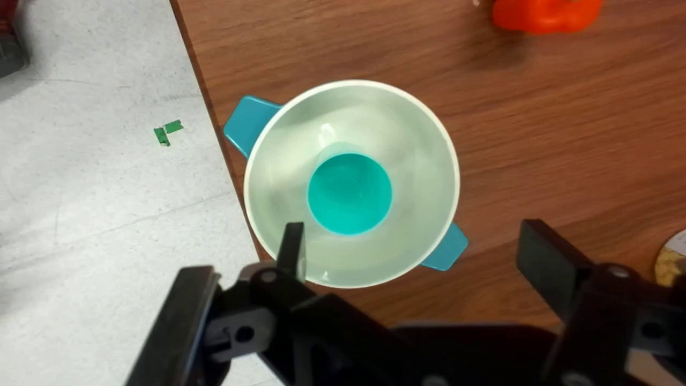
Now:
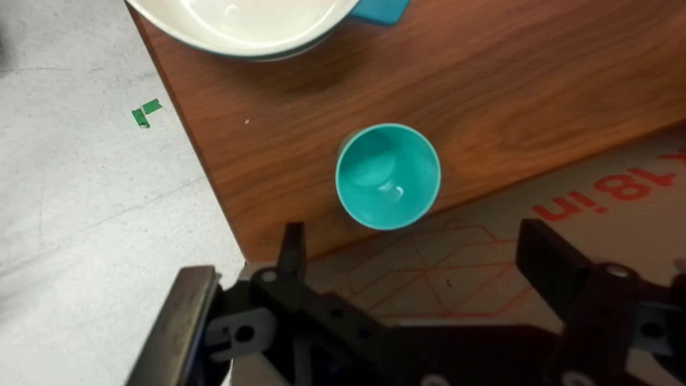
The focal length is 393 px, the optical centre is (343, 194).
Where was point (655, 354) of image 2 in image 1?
on the gripper
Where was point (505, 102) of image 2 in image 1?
[513, 279]
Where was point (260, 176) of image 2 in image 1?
hidden
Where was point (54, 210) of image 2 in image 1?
[70, 214]
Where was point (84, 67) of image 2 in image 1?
[112, 84]
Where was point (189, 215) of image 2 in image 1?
[199, 229]
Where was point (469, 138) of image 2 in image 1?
[482, 302]
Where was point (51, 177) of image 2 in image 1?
[70, 183]
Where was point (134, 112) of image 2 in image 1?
[156, 130]
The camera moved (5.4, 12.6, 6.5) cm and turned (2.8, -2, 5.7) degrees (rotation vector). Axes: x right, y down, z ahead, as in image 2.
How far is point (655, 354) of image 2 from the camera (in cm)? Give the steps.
In image 1: it moves with the camera, so can't triangulate
Depth by eye ≈ 11.8 cm
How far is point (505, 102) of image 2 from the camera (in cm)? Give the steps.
In image 1: (513, 279)
Lens distortion: small
With the camera's turn undone = (513, 279) rotated by (-2.8, 2, -5.7) degrees = (540, 282)
Disparity in y = 282 − 102 = 180 px
Pixels from centre = 282 − 194 = 88 px
Depth = (focal length × move down − pixels from centre × move ahead) ÷ disparity = (393 × 12.6 − 88 × 6.5) ÷ 180 = (4951.8 − 572) ÷ 180 = 4379.8 ÷ 180 = 24.3 cm
